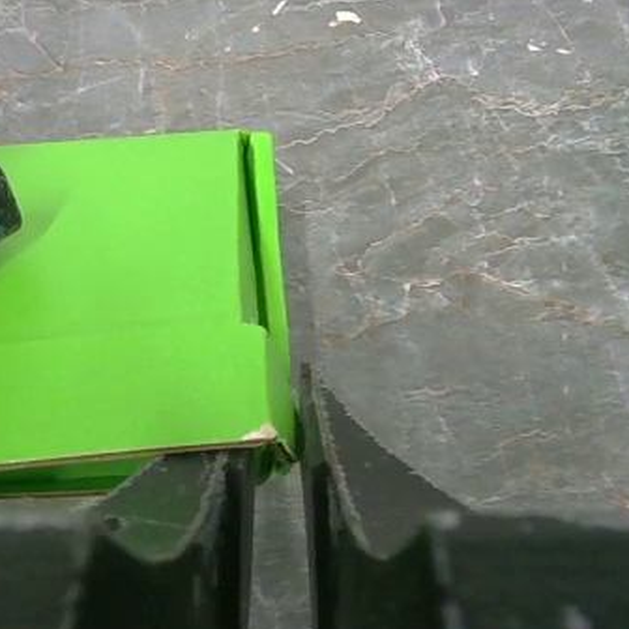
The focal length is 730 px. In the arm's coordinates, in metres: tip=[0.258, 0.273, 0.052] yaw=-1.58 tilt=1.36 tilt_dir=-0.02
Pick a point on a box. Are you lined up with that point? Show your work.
Box: at (113, 337)
Where the gripper would land if lowered vertically: (269, 441)
Error right in the image ≈ -0.028 m
Error up in the image ≈ -0.004 m
Image right, in the arm's axes = (cos(yaw), sin(yaw)) = (cos(-1.58), sin(-1.58)) = (-0.009, -1.000)
Image up, in the arm's axes = (-sin(yaw), cos(yaw)) = (1.000, -0.009)
Move = error right × image right + error up × image up = -0.028 × (-0.009, -1.000) + (-0.004) × (1.000, -0.009) = (-0.004, 0.028) m
New position = tip + move = (0.258, 0.273) + (-0.004, 0.028) = (0.254, 0.301) m
Length of the move = √((-0.004)² + 0.028²) = 0.028 m
Lined up (within 0.02 m)? 0.028 ≥ 0.02, so no
